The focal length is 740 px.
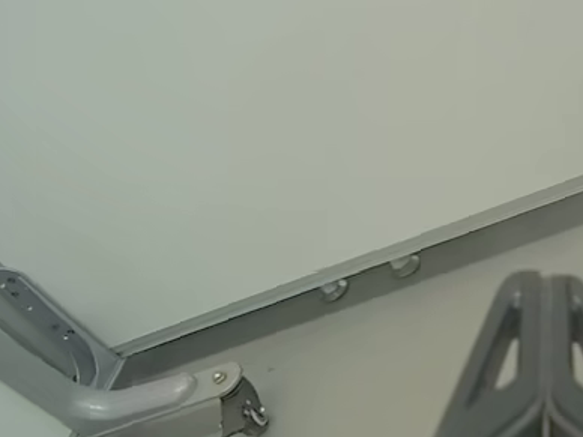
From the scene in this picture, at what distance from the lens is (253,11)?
2.472 feet

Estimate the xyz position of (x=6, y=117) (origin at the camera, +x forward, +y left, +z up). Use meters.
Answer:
(0.893, 0.282, 0.101)

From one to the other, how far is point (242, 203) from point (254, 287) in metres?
0.126

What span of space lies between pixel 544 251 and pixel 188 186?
405 millimetres

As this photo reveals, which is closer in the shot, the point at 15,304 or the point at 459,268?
the point at 459,268

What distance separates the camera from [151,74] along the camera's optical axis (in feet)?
2.695

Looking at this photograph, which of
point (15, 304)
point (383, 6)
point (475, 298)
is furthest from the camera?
point (15, 304)

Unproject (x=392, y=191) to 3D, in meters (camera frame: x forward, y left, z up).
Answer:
(0.836, -0.110, 0.033)

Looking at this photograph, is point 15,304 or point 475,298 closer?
point 475,298

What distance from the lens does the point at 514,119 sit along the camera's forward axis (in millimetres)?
747

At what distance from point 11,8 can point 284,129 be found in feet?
0.875

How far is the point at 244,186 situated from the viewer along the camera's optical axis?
88.0cm

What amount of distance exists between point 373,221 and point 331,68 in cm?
18.6

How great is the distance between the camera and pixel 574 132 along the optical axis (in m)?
0.738

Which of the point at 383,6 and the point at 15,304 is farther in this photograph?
the point at 15,304

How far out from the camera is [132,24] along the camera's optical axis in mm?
793

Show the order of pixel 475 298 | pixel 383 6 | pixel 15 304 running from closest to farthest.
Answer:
1. pixel 383 6
2. pixel 475 298
3. pixel 15 304

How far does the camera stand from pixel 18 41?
832 mm

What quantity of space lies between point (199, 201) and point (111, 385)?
335mm

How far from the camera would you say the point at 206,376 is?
91.9cm

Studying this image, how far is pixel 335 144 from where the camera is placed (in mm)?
817

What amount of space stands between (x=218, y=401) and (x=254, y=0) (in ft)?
1.500

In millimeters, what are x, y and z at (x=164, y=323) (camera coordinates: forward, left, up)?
(1043, 157, -136)
